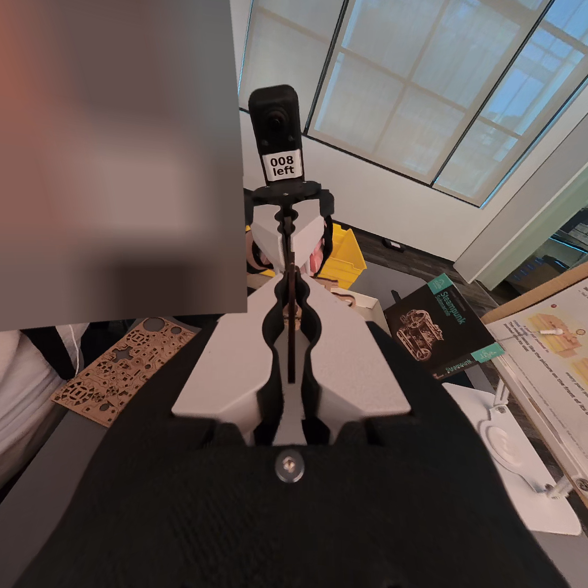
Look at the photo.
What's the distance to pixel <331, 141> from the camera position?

approx. 260.7 cm

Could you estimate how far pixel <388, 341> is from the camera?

approx. 8.6 cm

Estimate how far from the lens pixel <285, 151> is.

approx. 24.8 cm

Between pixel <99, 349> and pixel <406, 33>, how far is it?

approx. 316.0 cm

